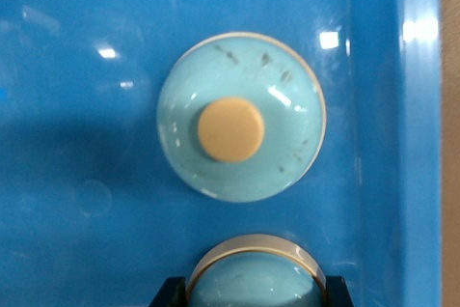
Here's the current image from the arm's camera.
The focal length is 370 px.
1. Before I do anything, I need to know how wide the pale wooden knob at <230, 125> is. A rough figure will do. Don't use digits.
Nineteen millimetres
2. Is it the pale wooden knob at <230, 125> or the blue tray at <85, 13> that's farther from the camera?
The blue tray
